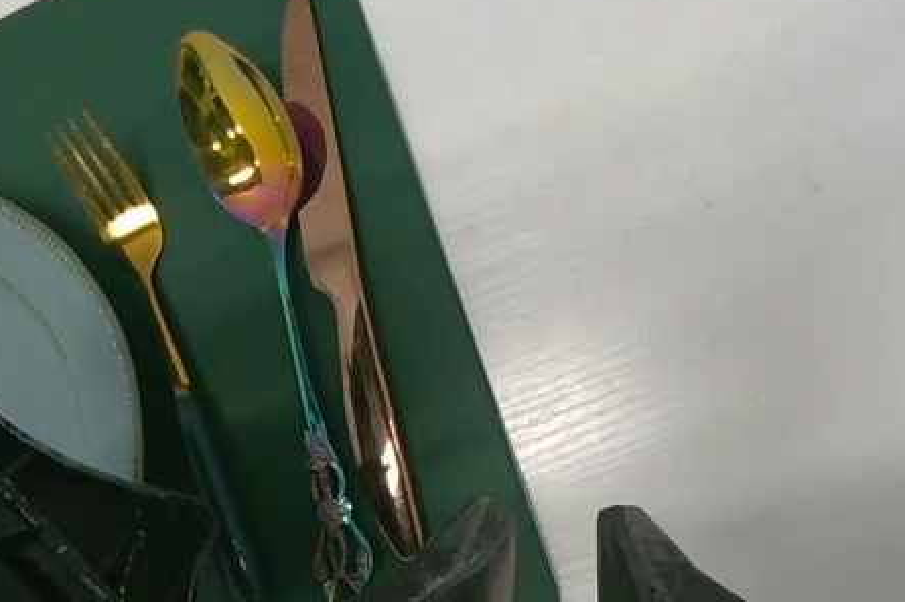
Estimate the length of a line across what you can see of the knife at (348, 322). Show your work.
Real span ≈ 20.2 cm
Opposite edges: (284, 17), (398, 554)
Span in the image = √((398 − 284)² + (554 − 17)²) = 549 px
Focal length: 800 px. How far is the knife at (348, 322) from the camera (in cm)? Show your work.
Distance from the camera = focal length × real span / span in the image = 800 × 20.2 / 549 = 29.4 cm
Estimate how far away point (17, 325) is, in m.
0.29
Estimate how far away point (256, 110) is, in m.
0.27
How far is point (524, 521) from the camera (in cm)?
26.8
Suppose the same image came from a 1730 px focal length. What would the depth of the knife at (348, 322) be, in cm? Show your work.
Distance from the camera = focal length × real span / span in the image = 1730 × 20.2 / 549 = 63.7 cm
